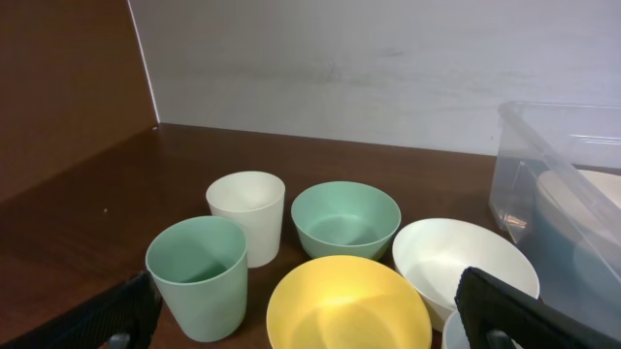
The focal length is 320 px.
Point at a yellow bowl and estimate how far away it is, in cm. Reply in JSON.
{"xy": [345, 305], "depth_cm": 28.7}
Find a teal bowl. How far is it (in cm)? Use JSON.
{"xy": [345, 213], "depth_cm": 41.0}
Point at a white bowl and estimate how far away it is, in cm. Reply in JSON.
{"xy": [441, 245], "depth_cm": 34.1}
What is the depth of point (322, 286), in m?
0.285
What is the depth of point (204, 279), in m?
0.294
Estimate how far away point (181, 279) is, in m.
0.279
